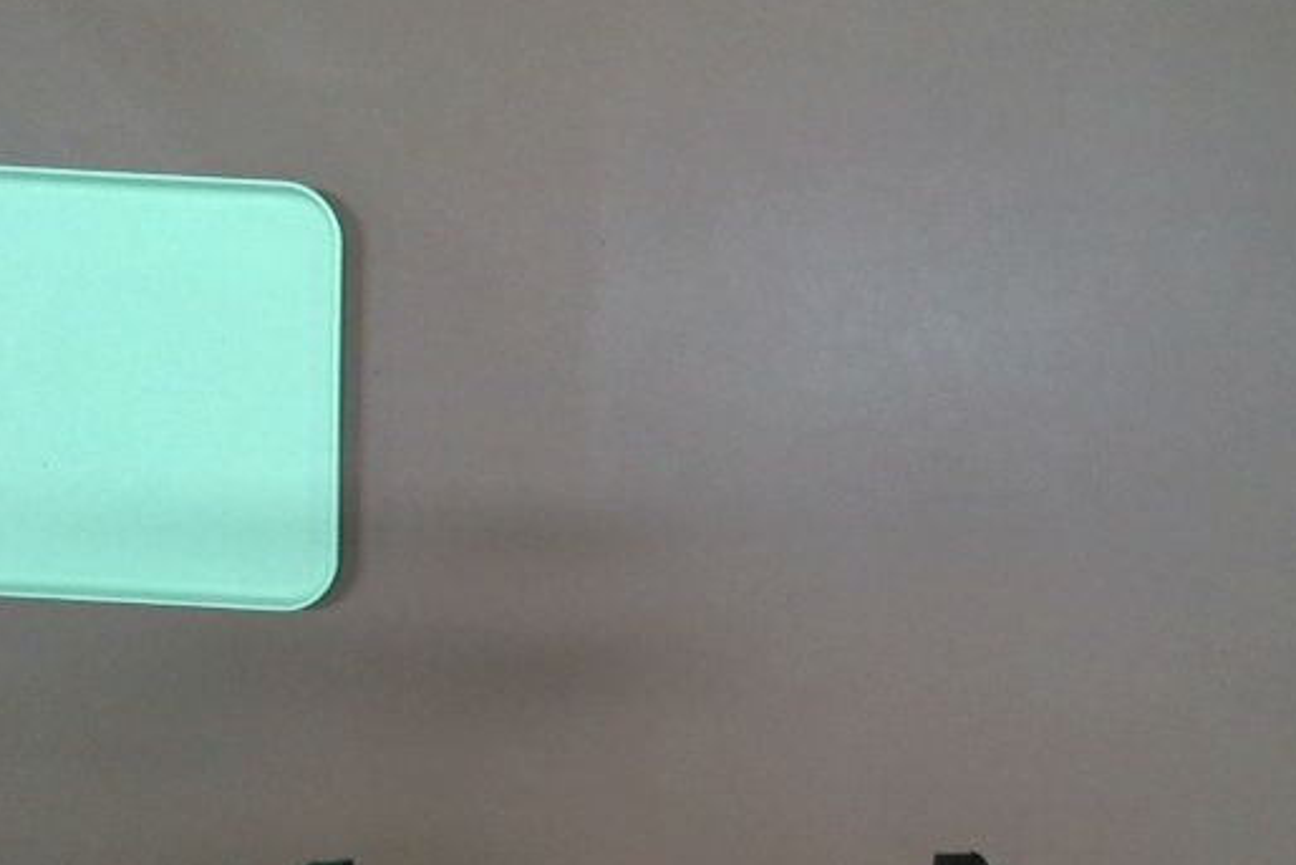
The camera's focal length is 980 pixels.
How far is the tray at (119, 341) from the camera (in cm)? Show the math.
Physical size ≈ 26.5 cm
Edge pixels: (109, 597), (126, 174)
Size in the image = sqrt((126 - 109)^2 + (597 - 174)^2) = 423 px
Depth = focal length * physical size / size in the image = 980 * 26.5 / 423 = 61.4 cm
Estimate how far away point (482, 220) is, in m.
0.598
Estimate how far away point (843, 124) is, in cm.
59.0
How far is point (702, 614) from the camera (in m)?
0.627
